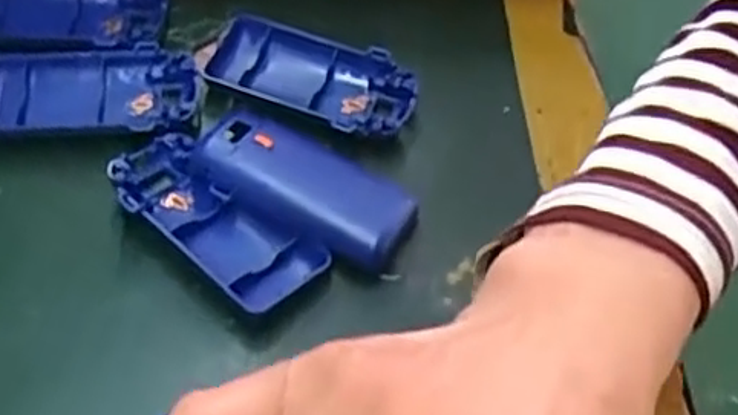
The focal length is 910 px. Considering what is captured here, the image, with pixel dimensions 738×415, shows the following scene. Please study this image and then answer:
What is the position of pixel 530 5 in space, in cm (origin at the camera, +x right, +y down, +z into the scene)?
(8.5, -10.7, 48.0)

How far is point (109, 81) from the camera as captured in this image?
1.356 feet

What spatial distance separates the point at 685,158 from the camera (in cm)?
25.8

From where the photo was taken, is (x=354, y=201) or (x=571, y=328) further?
(x=354, y=201)

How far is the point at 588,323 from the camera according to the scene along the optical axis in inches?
8.54

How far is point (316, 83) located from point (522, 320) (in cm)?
22.1

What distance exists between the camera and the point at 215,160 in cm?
37.3

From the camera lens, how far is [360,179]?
0.380 meters

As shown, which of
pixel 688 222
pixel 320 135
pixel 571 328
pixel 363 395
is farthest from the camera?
pixel 320 135

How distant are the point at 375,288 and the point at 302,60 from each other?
12.3 cm

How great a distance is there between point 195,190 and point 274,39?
9.3 cm

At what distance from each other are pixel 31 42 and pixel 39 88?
2.3 cm

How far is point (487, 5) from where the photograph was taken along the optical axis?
51.0 centimetres

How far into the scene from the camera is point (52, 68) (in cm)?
40.9

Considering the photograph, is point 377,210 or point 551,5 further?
point 551,5

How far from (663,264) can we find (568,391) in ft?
0.176

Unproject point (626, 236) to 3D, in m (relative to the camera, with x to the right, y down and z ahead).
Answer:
(0.067, 0.008, 0.240)

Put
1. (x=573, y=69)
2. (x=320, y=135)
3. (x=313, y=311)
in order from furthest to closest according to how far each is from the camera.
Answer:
(x=573, y=69), (x=320, y=135), (x=313, y=311)

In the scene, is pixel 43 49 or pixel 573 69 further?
pixel 573 69

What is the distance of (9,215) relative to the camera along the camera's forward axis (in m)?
0.371

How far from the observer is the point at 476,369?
199mm

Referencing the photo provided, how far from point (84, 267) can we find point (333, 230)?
99 mm

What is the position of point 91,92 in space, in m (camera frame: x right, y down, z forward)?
(-0.125, -0.052, 0.404)
